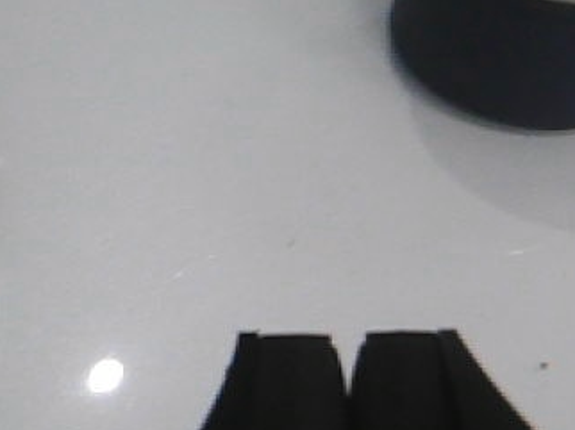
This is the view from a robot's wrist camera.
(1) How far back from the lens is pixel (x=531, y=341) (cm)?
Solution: 38.6 cm or so.
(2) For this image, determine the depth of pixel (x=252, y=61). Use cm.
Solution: I'd say 50.9 cm.
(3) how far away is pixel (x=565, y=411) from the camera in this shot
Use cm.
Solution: Maybe 36.3 cm.
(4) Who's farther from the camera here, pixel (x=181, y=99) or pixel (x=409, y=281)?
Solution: Pixel (x=181, y=99) lies farther out.
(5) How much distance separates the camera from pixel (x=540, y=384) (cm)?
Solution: Around 37.1 cm.
